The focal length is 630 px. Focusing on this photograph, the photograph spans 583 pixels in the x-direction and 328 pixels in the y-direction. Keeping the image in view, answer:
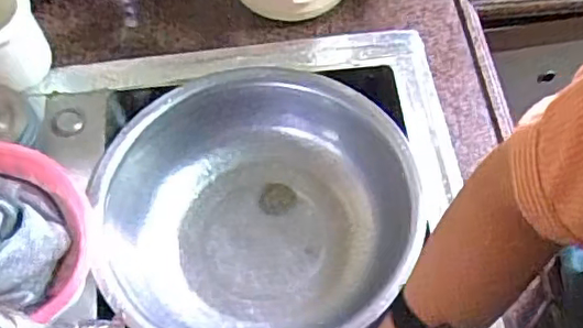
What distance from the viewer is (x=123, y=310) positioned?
61.6 centimetres

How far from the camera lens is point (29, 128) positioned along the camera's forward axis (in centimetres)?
70.4

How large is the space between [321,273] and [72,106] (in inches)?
13.20

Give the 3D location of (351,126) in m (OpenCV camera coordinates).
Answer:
(0.072, -0.045, 0.753)

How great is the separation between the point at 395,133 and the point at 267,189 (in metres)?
0.176

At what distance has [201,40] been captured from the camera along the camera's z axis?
804 mm

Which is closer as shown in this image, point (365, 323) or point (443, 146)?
point (365, 323)

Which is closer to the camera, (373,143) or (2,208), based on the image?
(2,208)

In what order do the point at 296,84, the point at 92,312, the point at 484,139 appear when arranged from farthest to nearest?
the point at 296,84 > the point at 484,139 > the point at 92,312

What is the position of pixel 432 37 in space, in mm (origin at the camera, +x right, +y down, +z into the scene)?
(180, -160, 790)

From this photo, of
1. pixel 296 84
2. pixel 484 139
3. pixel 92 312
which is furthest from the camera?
pixel 296 84

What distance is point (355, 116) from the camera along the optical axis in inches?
29.49

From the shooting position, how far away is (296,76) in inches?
30.33

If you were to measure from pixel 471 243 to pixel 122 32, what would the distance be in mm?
558

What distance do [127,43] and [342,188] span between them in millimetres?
321

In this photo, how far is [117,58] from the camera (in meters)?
0.797

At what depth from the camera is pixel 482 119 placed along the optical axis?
0.715 meters

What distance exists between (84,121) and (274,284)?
28.0 centimetres

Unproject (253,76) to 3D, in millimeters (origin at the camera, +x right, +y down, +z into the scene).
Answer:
(-44, -106, 773)

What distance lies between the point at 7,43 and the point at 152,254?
0.294 m

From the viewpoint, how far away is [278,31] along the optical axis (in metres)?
0.795

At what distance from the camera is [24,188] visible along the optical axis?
0.649 meters
